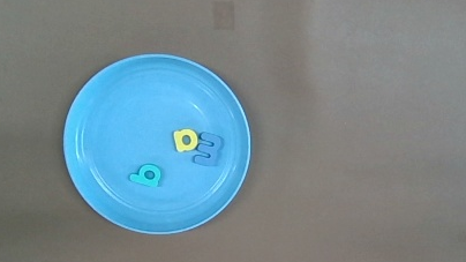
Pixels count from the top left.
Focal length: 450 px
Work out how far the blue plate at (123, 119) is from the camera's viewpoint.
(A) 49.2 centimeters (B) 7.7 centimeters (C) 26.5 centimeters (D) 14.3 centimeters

(A) 49.2 centimeters

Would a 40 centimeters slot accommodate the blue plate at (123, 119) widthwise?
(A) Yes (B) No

(A) Yes

